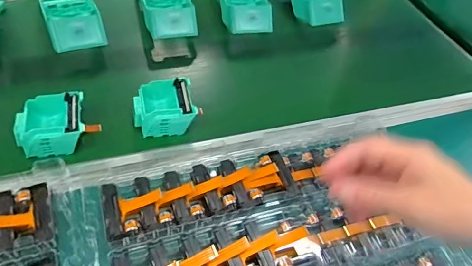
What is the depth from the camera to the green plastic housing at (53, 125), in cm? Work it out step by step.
Opposite edges: (13, 125), (85, 125)
True size parallel to the image plane ≈ 9.0 cm
Apparent size = 85 - 13 = 72 px
Focal length ≈ 380 px
Depth = focal length * true size / apparent size = 380 * 9.0 / 72 = 47.5 cm
